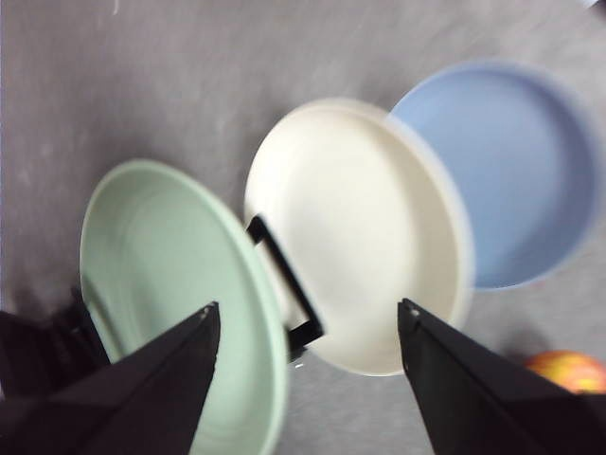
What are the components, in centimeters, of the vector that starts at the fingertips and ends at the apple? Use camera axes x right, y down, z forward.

(22.5, 9.5, 23.4)

